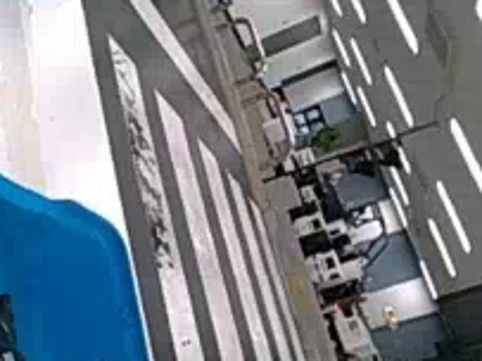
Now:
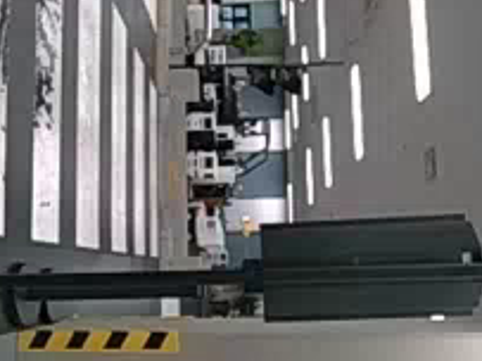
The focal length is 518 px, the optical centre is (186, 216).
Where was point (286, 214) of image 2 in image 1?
[428, 294]
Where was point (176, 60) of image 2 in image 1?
[268, 174]
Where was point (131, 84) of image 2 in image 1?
[234, 207]
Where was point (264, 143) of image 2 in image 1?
[380, 228]
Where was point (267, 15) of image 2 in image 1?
[338, 109]
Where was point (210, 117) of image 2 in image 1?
[316, 218]
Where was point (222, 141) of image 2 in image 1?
[336, 238]
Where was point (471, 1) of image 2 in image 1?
out of view
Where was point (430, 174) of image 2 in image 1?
out of view
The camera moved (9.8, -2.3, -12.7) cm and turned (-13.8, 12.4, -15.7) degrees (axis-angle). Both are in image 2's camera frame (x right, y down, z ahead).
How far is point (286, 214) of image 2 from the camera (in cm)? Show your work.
Same point in image 1: (428, 294)
Lens distortion: small
Corrected for the turn = (428, 294) rotated by (13.8, -12.4, 15.7) degrees = (289, 211)
Parallax in x = 289 − 286 = 3 px, too small to triangulate
Depth by eye ≈ 798.0 cm
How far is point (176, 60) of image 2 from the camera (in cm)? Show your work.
Same point in image 1: (268, 174)
Lens distortion: small
Corrected for the turn = (268, 174) rotated by (13.8, -12.4, 15.7) degrees = (183, 55)
Parallax in x = 183 − 176 = 7 px, too small to triangulate
Depth by eye ≈ 759.0 cm
